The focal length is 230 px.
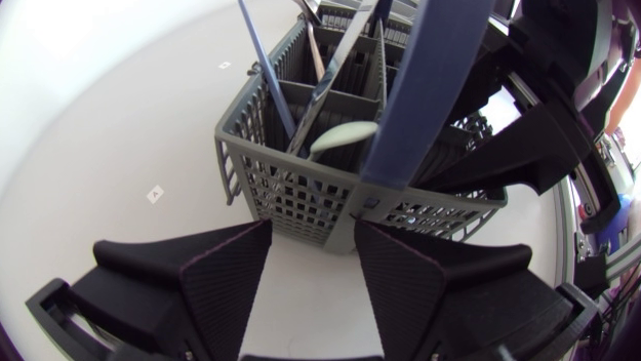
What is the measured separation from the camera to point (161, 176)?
20.3 centimetres

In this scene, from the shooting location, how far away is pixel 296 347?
0.474 ft

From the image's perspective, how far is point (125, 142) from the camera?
8.57 inches

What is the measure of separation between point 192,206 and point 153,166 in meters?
0.075

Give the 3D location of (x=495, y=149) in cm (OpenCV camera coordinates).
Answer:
(7.1, -1.1, 7.4)

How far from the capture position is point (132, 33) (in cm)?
30.3

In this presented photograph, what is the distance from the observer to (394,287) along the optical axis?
0.210 ft

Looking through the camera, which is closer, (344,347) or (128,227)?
(344,347)

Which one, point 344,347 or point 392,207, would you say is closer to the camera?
point 392,207

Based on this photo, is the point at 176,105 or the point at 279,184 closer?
the point at 279,184

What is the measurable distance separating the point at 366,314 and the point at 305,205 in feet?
0.361

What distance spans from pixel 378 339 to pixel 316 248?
97 millimetres

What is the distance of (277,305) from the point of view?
0.528 ft

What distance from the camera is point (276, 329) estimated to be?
0.493ft

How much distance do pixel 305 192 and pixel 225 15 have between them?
58.2cm

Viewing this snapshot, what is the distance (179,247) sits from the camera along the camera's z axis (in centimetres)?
5.0

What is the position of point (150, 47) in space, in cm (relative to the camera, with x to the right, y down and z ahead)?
(-37.7, -28.7, 34.8)

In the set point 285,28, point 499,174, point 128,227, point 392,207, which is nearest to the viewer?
point 499,174

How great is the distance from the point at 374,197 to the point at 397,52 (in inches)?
6.52

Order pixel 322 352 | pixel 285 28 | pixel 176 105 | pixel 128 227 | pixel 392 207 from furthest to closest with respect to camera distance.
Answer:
1. pixel 285 28
2. pixel 176 105
3. pixel 128 227
4. pixel 322 352
5. pixel 392 207

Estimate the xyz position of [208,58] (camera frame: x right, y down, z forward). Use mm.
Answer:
(-191, -205, 324)

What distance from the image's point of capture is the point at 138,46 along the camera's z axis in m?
0.340

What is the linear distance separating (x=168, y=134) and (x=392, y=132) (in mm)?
261
